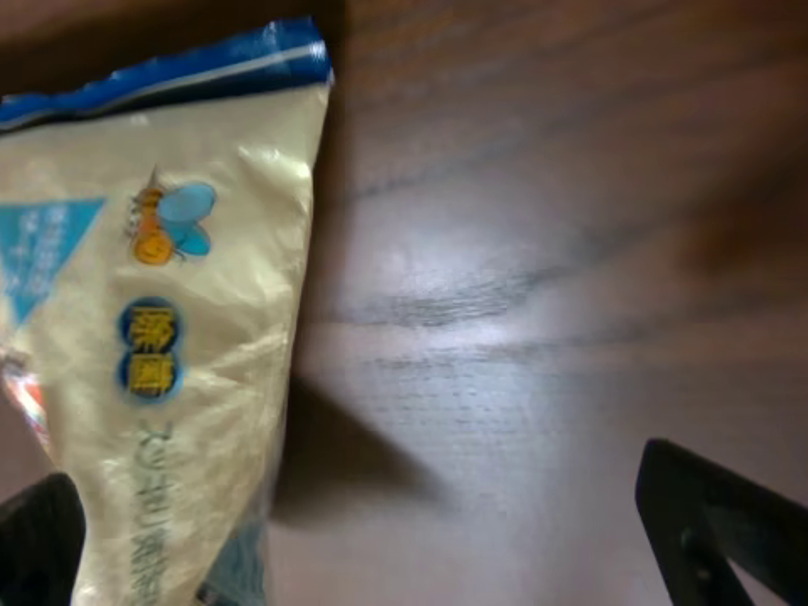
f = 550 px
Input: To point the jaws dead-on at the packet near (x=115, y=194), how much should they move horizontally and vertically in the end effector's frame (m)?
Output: left by 0.046; up by 0.045
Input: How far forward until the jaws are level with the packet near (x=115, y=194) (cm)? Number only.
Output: 3.8
